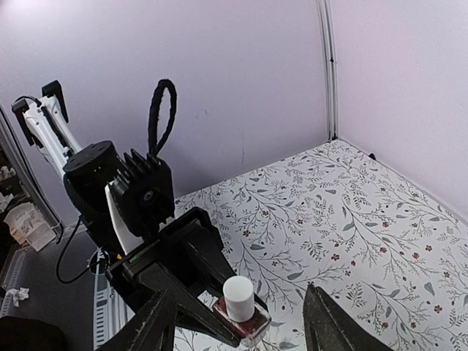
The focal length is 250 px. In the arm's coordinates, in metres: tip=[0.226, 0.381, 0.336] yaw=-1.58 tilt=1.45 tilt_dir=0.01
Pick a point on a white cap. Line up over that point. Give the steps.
White cap: at (238, 297)
Where the gripper would land: (257, 342)
Offset right in the picture ≈ -0.003 m
Offset up in the picture ≈ 0.011 m
Picture right, in the arm's axes = (cos(yaw), sin(yaw)) = (cos(-1.58), sin(-1.58)) = (-0.009, -1.000)
Picture up, in the arm's axes = (-sin(yaw), cos(yaw)) = (1.000, -0.009)
Move = offset right · picture right + offset up · picture up = -0.003 · (-0.009, -1.000) + 0.011 · (1.000, -0.009) = (0.011, 0.003) m
Target = tip + move = (0.226, 0.381) + (0.011, 0.003) = (0.237, 0.384) m
Distance to move = √(0.011² + 0.003²) = 0.011 m
Lined up to begin with (within 0.02 m)? 0.011 < 0.02, so yes
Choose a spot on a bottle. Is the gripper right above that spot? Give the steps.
Bottle: at (248, 325)
Where the gripper would land: (257, 342)
Offset right in the picture ≈ -0.003 m
Offset up in the picture ≈ 0.009 m
Picture right, in the arm's axes = (cos(yaw), sin(yaw)) = (cos(-1.58), sin(-1.58)) = (-0.009, -1.000)
Picture up, in the arm's axes = (-sin(yaw), cos(yaw)) = (1.000, -0.009)
Move = offset right · picture right + offset up · picture up = -0.003 · (-0.009, -1.000) + 0.009 · (1.000, -0.009) = (0.009, 0.003) m
Target = tip + move = (0.226, 0.381) + (0.009, 0.003) = (0.235, 0.384) m
Distance to move = √(0.009² + 0.003²) = 0.009 m
Lined up (within 0.02 m)? 0.009 < 0.02, so yes
